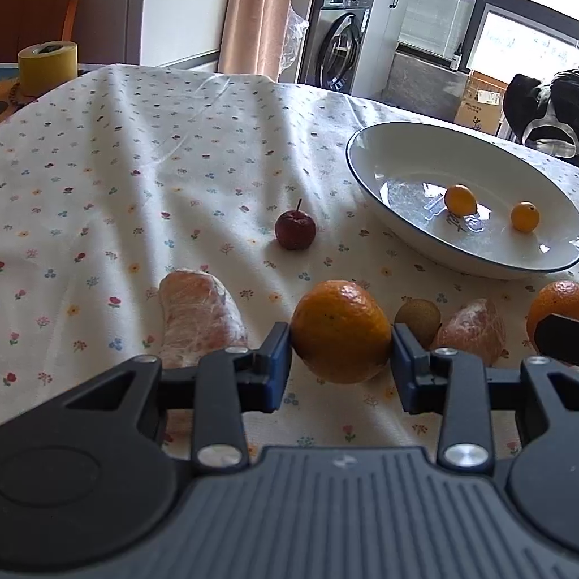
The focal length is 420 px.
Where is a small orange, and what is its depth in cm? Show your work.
Position in the image: (340, 329)
Endpoints: (307, 293), (375, 373)
Span in pixels = √((375 - 307)² + (373 - 293)²) = 105 px
Actual span ≈ 3.6 cm
Distance = focal length · actual span / span in pixels = 420 · 3.6 / 105 = 14.4 cm
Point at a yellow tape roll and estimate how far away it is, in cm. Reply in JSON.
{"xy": [47, 66], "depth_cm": 36.9}
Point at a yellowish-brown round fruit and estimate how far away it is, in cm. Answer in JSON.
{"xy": [459, 199], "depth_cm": 32.5}
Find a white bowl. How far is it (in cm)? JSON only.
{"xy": [402, 163], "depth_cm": 36.6}
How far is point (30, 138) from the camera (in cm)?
29.6
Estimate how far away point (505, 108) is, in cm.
117.1
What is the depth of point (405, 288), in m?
0.258
